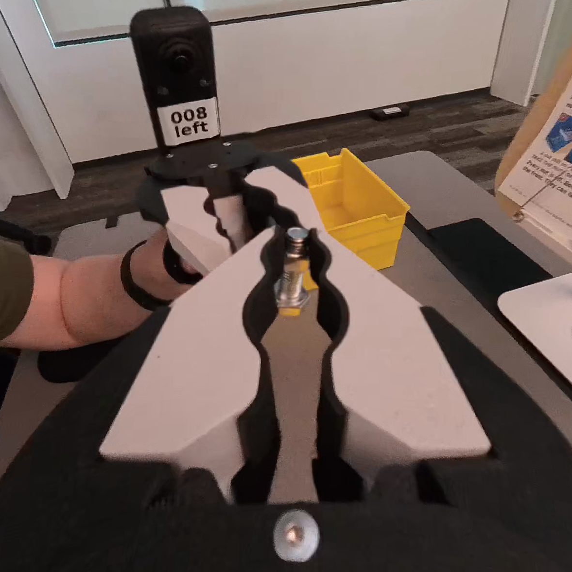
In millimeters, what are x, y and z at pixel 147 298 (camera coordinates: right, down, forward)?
(-126, 9, 368)

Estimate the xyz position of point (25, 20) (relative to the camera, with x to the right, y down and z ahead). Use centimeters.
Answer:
(-145.5, -150.2, 217.0)

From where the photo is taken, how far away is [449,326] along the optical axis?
0.088m

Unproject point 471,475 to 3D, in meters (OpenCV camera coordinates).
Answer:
(0.029, 0.029, 0.061)

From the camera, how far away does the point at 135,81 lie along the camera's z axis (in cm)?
249.1

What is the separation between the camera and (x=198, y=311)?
0.312ft

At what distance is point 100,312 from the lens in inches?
17.08

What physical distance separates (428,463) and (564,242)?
0.371 meters

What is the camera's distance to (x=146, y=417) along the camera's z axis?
7.2cm

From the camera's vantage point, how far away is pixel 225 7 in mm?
2413

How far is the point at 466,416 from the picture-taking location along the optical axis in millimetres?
69

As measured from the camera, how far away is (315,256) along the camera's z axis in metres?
0.123

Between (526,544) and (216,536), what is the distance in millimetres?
41

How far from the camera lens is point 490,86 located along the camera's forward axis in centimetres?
312.7
